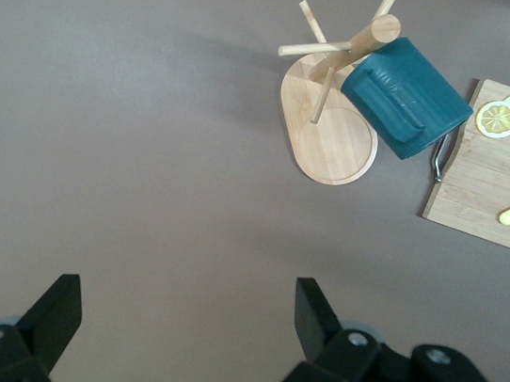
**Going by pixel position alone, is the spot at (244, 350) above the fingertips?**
No.

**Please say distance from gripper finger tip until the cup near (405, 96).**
11.0in.

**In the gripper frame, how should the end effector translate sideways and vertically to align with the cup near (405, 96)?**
7.4in to the right, 4.2in up.

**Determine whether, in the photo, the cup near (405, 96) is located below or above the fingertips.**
Above.

